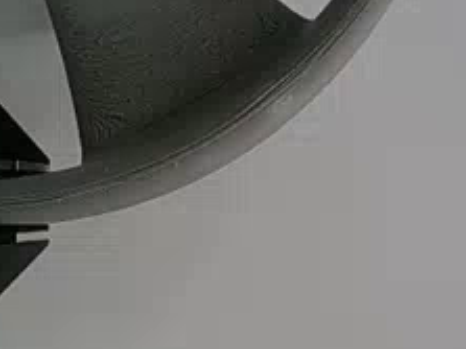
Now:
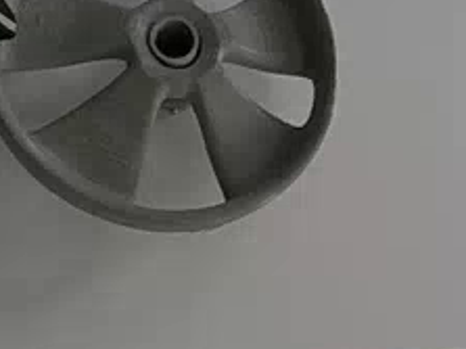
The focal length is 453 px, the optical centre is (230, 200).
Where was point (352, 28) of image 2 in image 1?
out of view
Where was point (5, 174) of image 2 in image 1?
out of view
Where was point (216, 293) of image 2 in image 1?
[128, 315]
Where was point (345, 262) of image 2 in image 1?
[358, 298]
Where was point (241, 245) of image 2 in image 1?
[180, 243]
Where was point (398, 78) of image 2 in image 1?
out of view
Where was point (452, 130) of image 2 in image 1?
out of view
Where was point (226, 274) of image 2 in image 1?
[149, 287]
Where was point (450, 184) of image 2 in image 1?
out of view
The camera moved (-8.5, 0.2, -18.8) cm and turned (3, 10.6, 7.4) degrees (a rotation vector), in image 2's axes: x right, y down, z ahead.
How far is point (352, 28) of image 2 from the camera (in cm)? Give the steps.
Same point in image 1: out of view, so can't triangulate
Depth ≈ 48.9 cm
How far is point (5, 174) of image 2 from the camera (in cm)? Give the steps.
Same point in image 1: out of view, so can't triangulate
Depth ≈ 42.0 cm
